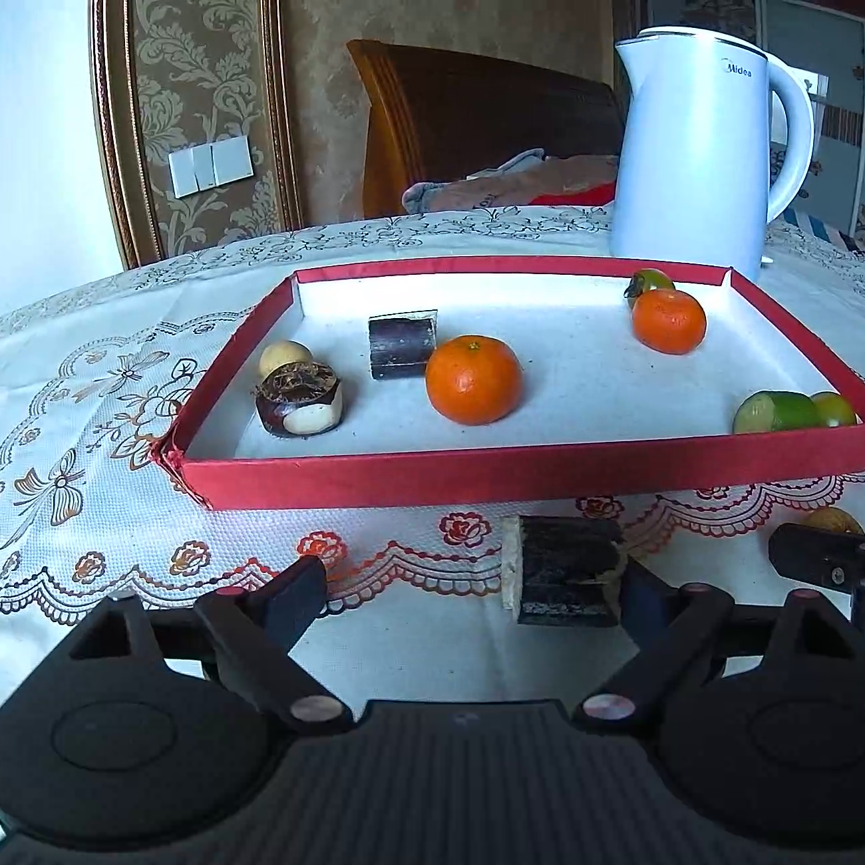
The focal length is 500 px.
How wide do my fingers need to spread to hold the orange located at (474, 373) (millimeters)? Roughly 42 mm.
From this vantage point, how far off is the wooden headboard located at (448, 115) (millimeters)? 1122 mm, roughly.
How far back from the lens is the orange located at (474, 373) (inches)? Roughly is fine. Depth: 8 in.
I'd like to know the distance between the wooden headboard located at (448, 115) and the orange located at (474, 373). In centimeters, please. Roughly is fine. They're about 124 cm apart.
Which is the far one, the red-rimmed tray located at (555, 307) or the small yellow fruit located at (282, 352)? That's the red-rimmed tray.
